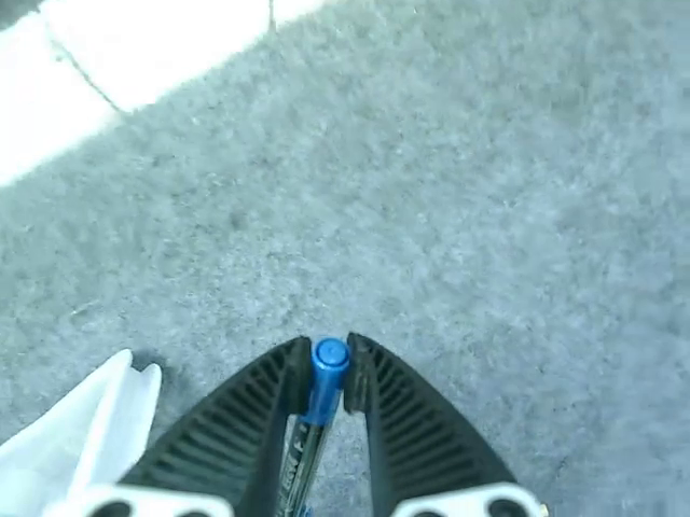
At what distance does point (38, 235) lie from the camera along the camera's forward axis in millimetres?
238

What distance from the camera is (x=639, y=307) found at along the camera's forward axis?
0.20 metres

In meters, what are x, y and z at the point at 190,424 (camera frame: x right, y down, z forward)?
(-0.032, 0.031, 0.092)

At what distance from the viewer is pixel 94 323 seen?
0.804 feet

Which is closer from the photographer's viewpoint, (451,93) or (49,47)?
(451,93)

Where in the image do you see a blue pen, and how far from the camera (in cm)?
(325, 377), 12.0 cm

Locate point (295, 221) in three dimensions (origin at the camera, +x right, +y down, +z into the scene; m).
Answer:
(-0.027, -0.017, 0.217)

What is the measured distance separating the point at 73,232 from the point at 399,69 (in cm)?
17.0

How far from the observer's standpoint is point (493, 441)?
0.22m

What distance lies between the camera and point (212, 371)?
24.0 cm

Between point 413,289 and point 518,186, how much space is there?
0.06 metres

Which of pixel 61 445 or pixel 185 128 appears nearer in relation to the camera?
pixel 185 128

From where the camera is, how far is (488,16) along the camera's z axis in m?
0.18

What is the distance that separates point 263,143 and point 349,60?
50 millimetres

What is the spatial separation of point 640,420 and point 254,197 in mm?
195

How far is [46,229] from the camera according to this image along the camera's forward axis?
23.7cm

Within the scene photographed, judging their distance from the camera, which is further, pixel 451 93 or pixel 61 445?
pixel 61 445

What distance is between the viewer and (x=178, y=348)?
0.24 m
